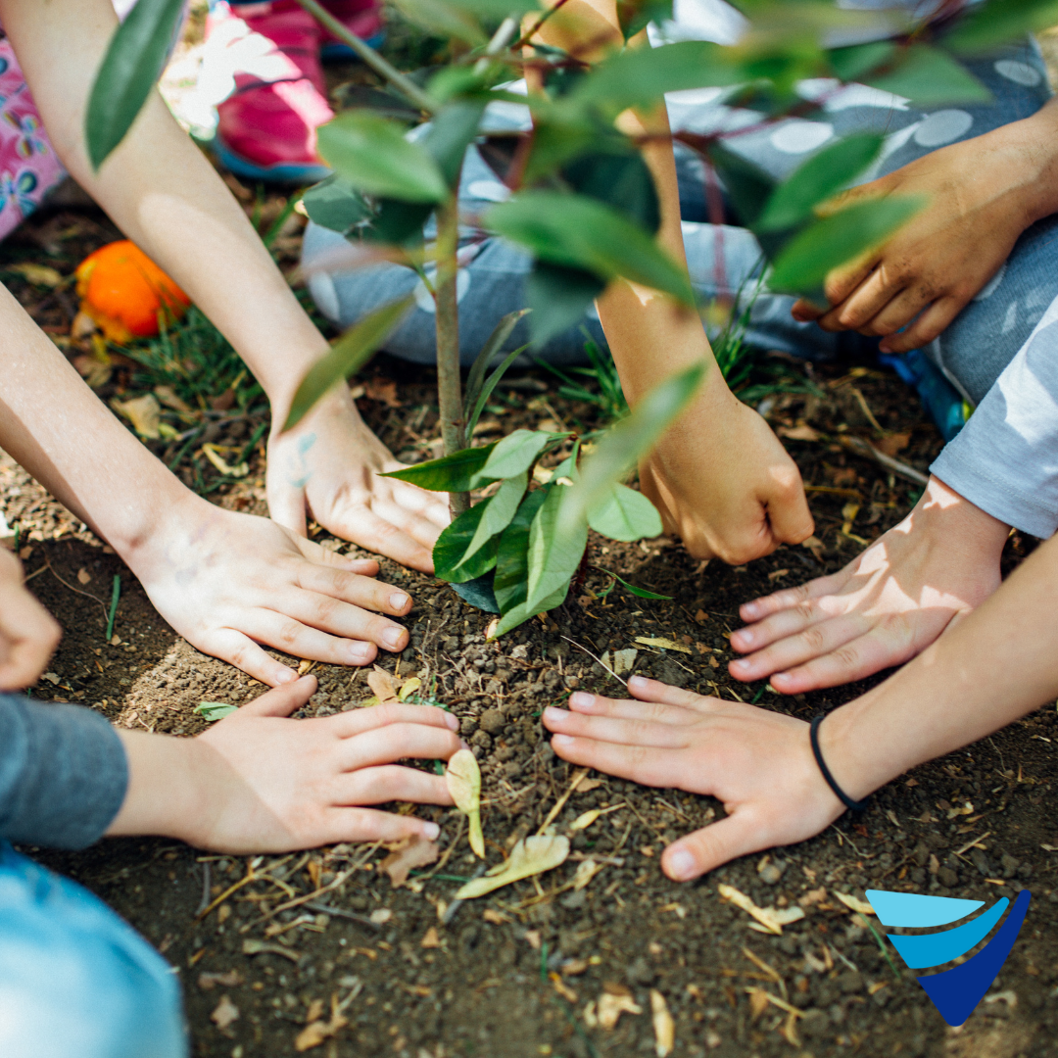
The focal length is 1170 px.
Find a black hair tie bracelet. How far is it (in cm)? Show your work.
Location: (828, 770)
Opposite edges: (811, 718), (853, 810)
Size in the image = sqrt((853 - 811)^2 + (810 - 718)^2) = 101 px
Real size ≈ 5.1 cm
Distance = focal length * real size / size in the image = 1170 * 5.1 / 101 = 59.1 cm
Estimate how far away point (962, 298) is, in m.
0.77
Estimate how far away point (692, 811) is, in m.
0.61
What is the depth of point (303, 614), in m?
0.68
